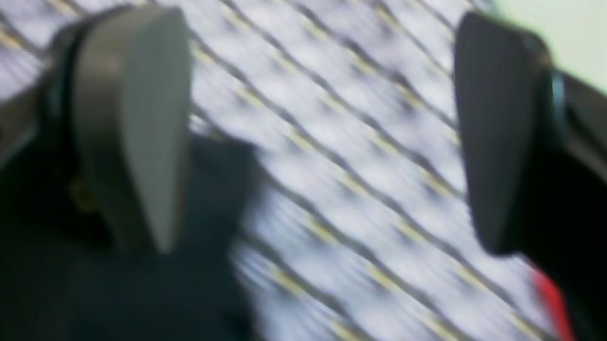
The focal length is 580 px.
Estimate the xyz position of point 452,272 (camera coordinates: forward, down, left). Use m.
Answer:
(0.246, 0.042, -0.062)

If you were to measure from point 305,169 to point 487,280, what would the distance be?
0.293 feet

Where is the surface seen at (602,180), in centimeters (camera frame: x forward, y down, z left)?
(7.2, 0.1, -3.7)

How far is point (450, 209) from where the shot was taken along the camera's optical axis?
0.257m

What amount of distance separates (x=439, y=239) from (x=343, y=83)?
0.081 meters

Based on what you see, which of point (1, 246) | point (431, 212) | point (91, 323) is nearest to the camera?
point (1, 246)

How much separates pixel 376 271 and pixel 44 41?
163 millimetres

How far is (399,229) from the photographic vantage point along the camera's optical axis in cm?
24.7

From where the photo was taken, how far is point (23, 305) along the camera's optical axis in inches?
3.16

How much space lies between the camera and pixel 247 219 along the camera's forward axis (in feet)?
0.760

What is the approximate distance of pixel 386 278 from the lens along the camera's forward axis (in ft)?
0.780

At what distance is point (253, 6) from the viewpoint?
270mm

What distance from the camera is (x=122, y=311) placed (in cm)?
20.6

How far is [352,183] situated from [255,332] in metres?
0.072

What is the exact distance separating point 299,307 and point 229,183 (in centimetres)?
5.5

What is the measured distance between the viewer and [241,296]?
0.220m

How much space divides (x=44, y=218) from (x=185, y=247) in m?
0.139

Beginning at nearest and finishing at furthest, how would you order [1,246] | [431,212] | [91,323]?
[1,246] → [91,323] → [431,212]

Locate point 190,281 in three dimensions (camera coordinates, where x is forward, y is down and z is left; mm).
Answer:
(217, 39, 40)

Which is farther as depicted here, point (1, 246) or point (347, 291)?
point (347, 291)

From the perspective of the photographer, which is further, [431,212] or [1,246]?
[431,212]

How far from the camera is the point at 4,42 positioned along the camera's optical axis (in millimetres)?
230
